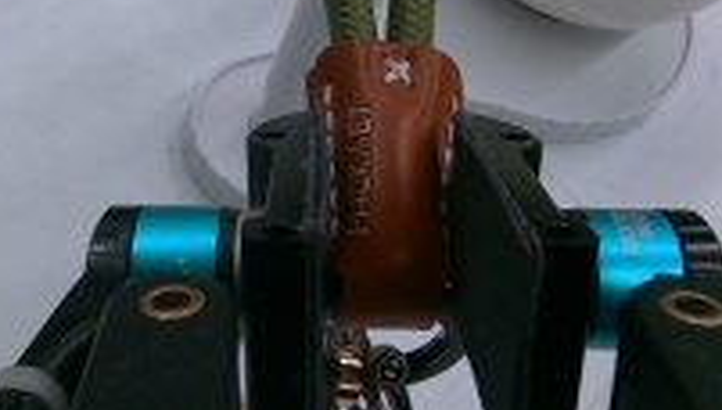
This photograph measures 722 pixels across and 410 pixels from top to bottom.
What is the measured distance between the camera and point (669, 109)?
33.5 cm

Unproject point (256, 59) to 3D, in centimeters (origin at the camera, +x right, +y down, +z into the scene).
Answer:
(-3.6, -5.0, 26.5)

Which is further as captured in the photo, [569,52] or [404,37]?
[569,52]

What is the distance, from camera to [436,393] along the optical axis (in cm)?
24.5

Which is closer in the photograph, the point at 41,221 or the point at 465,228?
the point at 465,228

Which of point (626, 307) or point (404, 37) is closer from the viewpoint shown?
point (626, 307)

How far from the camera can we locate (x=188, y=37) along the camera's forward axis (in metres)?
0.273

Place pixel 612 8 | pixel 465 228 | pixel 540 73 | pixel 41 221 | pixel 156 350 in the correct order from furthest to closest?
1. pixel 540 73
2. pixel 612 8
3. pixel 41 221
4. pixel 465 228
5. pixel 156 350

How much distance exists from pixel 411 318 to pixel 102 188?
0.165m

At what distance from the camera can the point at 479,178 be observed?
9.4 centimetres

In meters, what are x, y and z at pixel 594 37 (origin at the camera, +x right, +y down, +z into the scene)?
(0.096, -0.069, 0.322)

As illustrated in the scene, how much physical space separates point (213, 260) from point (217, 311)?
1.4 cm

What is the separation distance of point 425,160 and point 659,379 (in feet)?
0.149

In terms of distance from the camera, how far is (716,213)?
0.316m

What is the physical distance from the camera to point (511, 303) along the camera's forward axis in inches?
3.27

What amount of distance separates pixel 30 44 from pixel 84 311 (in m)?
0.202

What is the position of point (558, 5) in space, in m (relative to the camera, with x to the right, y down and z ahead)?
(0.073, -0.074, 0.290)

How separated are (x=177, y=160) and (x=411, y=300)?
0.552ft

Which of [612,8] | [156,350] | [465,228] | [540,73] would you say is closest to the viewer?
[156,350]

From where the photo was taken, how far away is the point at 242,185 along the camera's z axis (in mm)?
239

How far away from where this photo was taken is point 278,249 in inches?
3.09

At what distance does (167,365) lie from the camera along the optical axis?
64 millimetres
